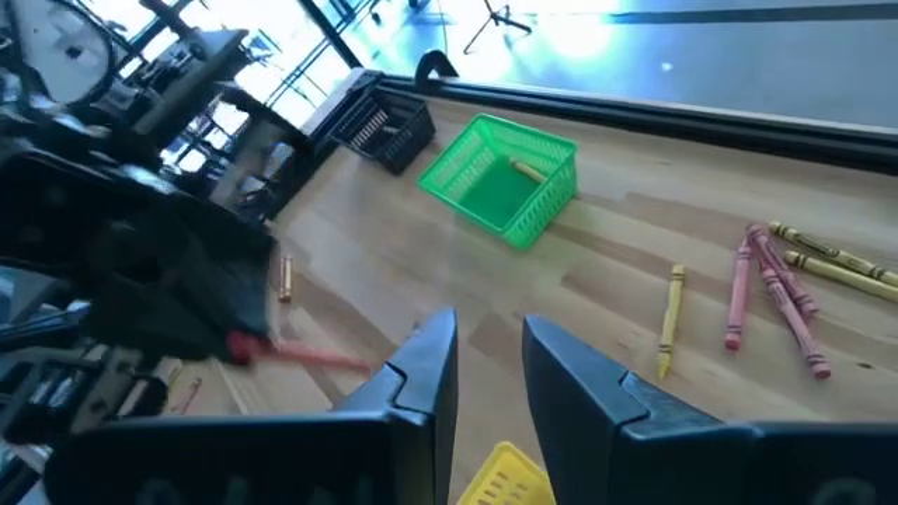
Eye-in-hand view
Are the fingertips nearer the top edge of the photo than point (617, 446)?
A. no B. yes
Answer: B
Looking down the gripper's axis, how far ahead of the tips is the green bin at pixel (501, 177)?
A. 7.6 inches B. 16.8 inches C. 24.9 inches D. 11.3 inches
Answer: B
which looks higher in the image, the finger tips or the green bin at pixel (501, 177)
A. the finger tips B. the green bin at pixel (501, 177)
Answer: B
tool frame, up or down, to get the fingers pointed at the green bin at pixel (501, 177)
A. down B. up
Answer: A
